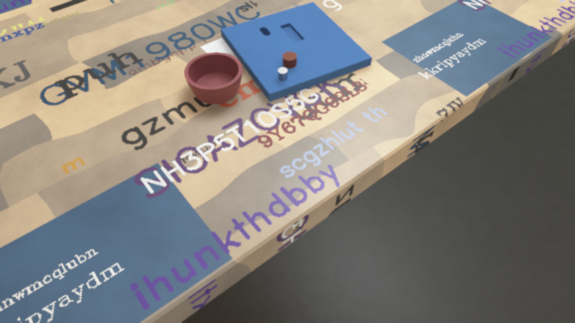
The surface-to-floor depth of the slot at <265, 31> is 0.7 cm.
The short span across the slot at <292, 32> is 1.2 cm.
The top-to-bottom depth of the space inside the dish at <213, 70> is 1.7 cm.
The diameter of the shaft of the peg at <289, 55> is 1.3 cm.
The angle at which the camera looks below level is 51°.
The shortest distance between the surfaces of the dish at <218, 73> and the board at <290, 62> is 1.1 cm.
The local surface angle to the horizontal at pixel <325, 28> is 0°.
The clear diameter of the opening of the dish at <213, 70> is 4.4 cm.
